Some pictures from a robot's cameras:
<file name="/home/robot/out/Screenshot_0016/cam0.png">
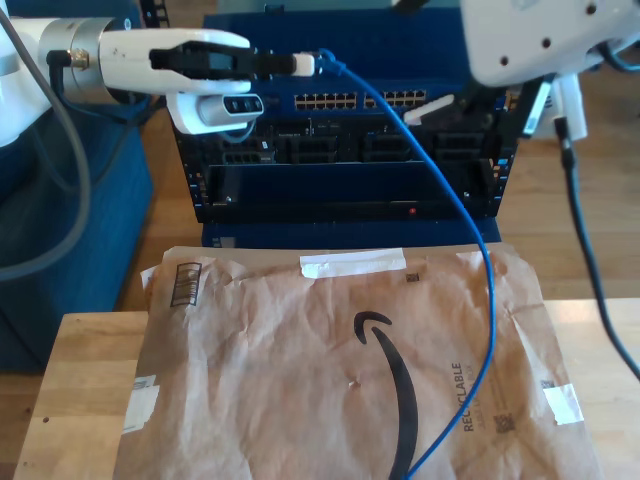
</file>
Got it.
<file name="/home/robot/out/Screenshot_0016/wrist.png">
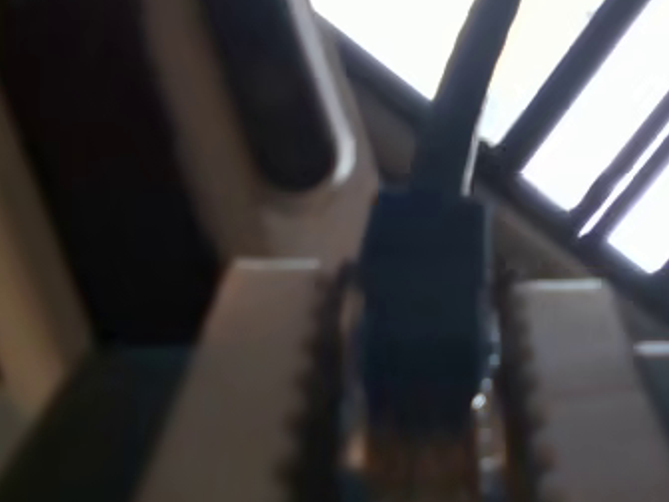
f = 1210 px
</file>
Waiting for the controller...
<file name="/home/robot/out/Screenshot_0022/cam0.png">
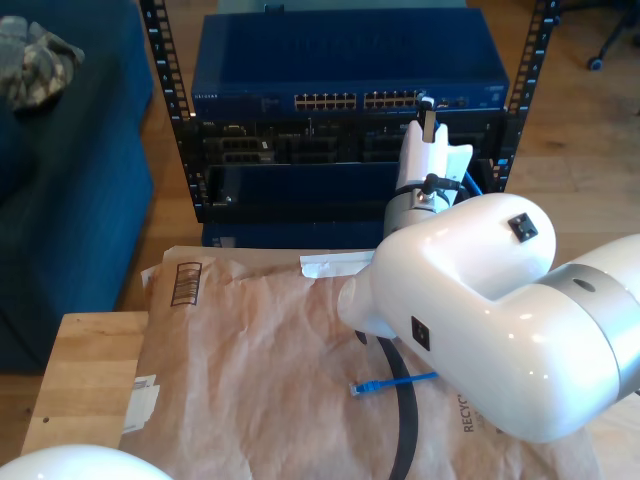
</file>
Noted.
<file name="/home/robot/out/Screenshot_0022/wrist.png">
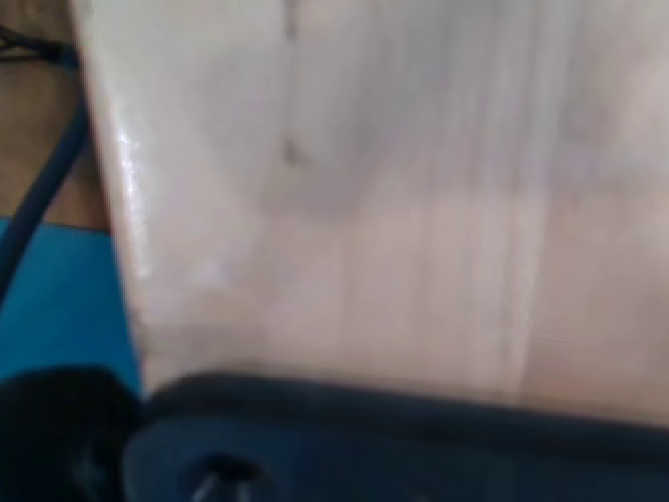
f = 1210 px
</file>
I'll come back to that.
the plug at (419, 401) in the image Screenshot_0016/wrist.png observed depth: 0.11 metres
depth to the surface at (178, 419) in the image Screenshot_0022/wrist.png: 0.13 metres
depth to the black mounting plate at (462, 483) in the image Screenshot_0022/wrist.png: 0.13 metres
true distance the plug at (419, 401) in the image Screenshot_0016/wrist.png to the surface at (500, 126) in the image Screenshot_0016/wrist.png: 2.74 metres
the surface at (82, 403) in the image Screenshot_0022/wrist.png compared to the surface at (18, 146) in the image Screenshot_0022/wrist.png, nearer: The surface at (82, 403) in the image Screenshot_0022/wrist.png
